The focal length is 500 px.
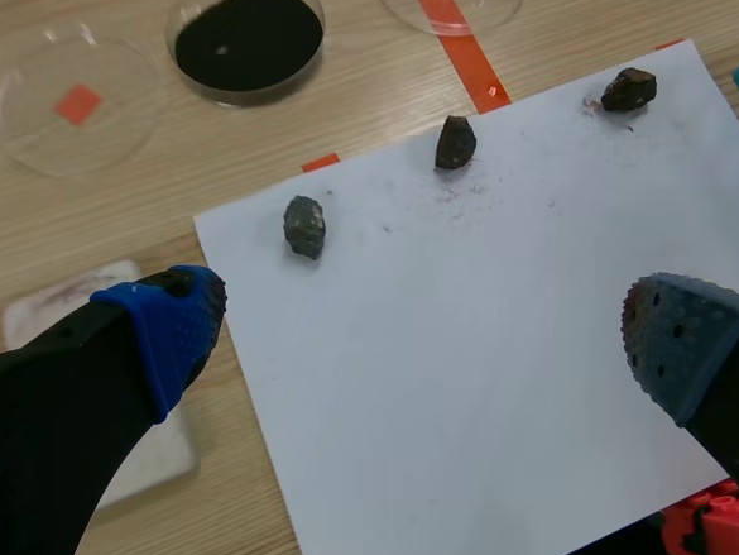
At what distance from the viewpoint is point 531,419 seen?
0.23 meters

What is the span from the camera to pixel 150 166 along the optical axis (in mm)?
260

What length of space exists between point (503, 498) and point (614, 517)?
0.05 m

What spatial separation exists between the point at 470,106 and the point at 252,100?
0.12m

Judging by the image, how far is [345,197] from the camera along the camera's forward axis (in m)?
0.26

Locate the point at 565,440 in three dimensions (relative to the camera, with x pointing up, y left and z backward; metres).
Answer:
(-0.074, -0.088, -0.222)

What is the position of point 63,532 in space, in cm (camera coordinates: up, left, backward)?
(-3.7, 4.4, -7.0)

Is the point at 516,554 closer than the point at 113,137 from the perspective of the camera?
Yes

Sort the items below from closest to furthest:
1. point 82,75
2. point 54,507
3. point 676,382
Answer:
1. point 54,507
2. point 676,382
3. point 82,75

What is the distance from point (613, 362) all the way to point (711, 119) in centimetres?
15.3

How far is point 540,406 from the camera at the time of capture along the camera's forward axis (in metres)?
0.23

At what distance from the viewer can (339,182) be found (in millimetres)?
259

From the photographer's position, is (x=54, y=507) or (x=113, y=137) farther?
(x=113, y=137)

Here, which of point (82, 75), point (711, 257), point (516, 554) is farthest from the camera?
point (82, 75)

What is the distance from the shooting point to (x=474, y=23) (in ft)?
0.96

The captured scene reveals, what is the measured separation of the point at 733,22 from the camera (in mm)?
297

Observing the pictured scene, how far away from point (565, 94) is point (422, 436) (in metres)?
0.20

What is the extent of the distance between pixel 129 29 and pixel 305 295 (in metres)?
0.19

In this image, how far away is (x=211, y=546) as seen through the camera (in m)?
0.21

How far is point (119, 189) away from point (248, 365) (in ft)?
0.38

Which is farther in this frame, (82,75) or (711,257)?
(82,75)

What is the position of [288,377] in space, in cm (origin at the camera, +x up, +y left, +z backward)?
(-4.6, 3.7, -22.8)

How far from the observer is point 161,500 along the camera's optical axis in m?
0.21
